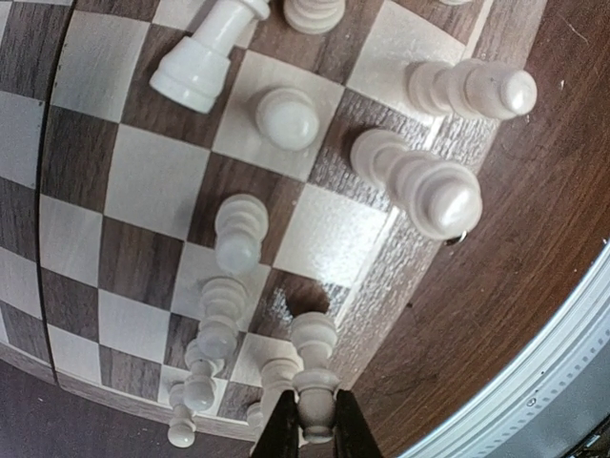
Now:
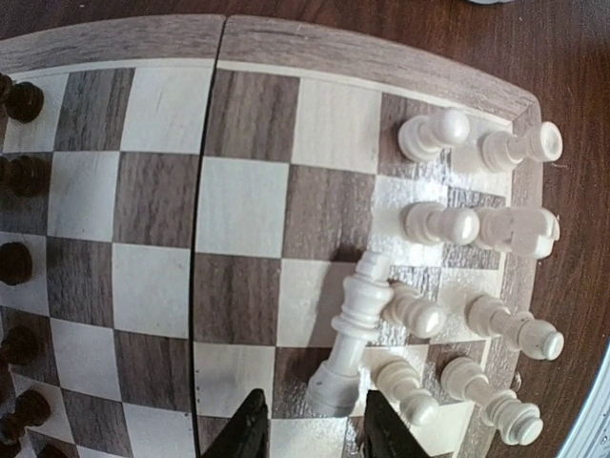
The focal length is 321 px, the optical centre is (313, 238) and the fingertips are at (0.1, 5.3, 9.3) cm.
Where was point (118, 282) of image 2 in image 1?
out of view
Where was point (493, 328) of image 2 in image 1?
[437, 95]
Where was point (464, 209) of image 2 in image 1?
out of view
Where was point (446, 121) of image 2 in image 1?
out of view
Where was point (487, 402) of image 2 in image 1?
[393, 164]
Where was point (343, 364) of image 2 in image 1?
[211, 31]
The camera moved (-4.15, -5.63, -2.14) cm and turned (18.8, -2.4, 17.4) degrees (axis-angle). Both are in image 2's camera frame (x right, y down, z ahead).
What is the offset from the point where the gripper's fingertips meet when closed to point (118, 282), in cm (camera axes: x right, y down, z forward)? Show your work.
Match in image 1: out of view, so can't triangulate
Depth ≈ 9.5 cm
Right of the camera ≈ -6.6 cm
Down from the camera ≈ 1.5 cm
From the fingertips = (right, down, depth) − fingertips = (-6.6, 1.5, 9.5) − (0.1, 5.3, 9.3) = (-6.7, -3.8, 0.2) cm
If I closed now, would that point be between the fingertips? no
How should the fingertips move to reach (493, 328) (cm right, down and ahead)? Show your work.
Match in image 1: (437, 95)
Lens distortion: too large to triangulate
Depth ≈ 10.5 cm
Right of the camera ≈ 6.8 cm
Down from the camera ≈ 3.4 cm
From the fingertips = (right, down, depth) − fingertips = (6.8, 3.4, 10.5) − (0.1, 5.3, 9.3) = (6.7, -1.9, 1.2) cm
If I closed now, would that point be between the fingertips? no
